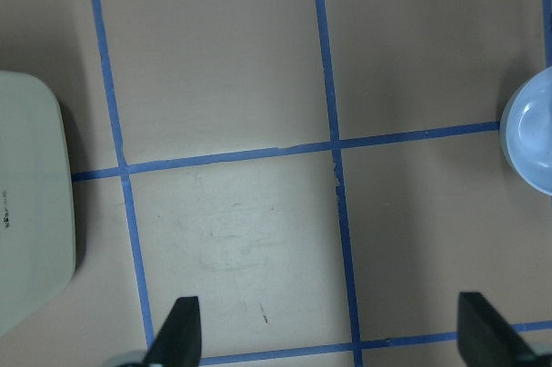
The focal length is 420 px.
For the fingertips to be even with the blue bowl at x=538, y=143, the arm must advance 31.4cm.
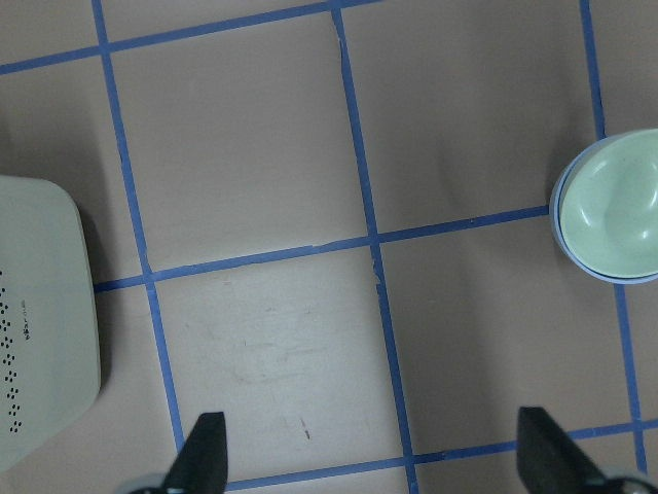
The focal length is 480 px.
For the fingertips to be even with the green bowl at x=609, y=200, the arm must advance 27.9cm.
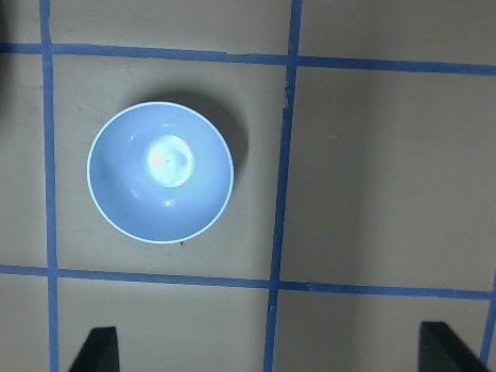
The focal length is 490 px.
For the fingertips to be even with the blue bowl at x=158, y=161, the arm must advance 33.4cm.
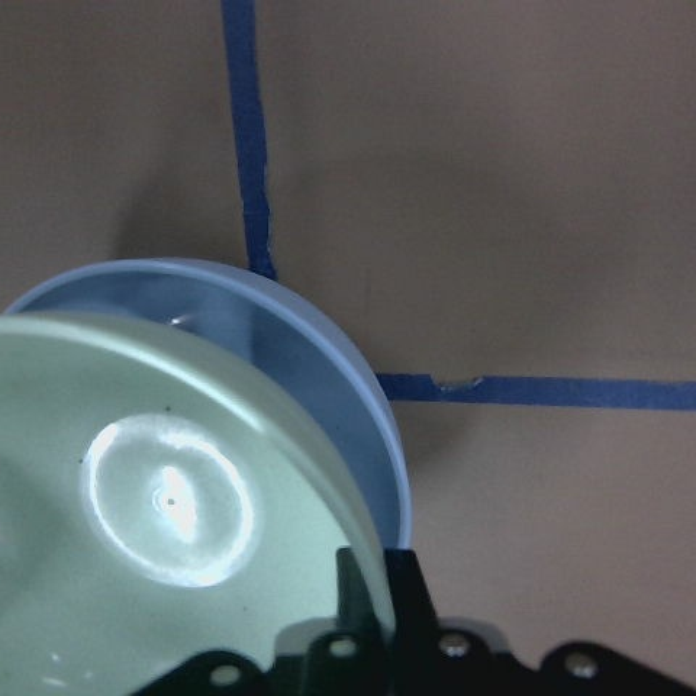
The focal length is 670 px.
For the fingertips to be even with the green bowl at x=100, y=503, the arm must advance 3.6cm.
